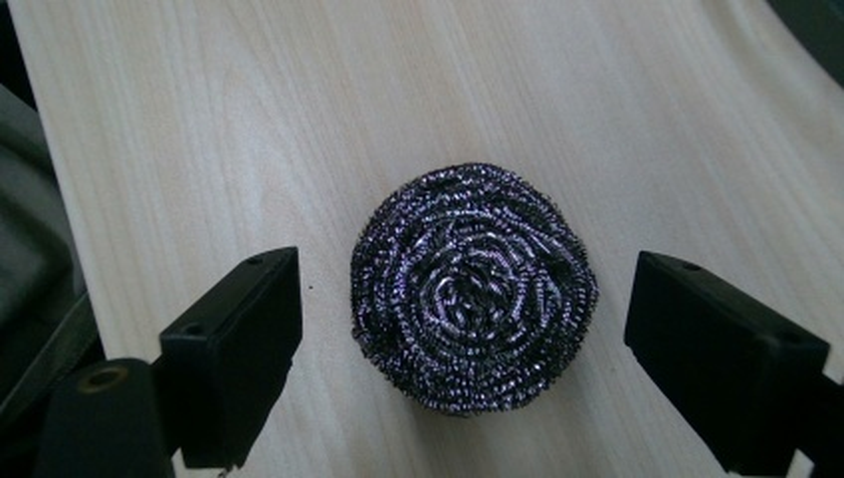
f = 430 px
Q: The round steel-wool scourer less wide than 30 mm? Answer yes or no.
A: No.
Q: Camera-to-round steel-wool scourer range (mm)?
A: 96 mm.
